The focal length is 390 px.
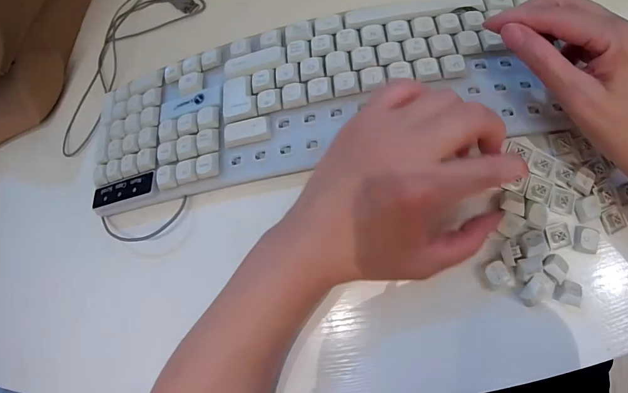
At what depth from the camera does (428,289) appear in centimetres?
23.7

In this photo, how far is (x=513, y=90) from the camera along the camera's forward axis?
9.02 inches

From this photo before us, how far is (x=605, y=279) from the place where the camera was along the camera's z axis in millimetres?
201

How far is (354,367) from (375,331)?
2.9 centimetres

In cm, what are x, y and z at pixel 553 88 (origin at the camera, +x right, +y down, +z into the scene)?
(11.9, -5.8, 16.3)

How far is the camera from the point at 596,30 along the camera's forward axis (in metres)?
0.139

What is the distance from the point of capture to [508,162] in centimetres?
17.9

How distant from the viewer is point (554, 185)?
22.0 cm

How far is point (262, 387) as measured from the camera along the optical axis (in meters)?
0.220

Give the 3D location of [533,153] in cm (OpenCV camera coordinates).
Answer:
(14.7, -3.2, 22.9)

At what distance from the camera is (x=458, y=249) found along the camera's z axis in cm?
19.9

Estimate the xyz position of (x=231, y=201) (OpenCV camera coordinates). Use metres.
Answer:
(-0.063, 0.003, 0.288)

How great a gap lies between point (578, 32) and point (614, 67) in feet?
0.084

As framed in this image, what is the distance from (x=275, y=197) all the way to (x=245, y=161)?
3.4 cm

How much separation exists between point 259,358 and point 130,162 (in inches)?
7.62

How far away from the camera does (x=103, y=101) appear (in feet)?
1.148

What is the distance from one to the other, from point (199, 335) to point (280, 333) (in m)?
0.056

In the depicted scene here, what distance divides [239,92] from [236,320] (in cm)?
16.3
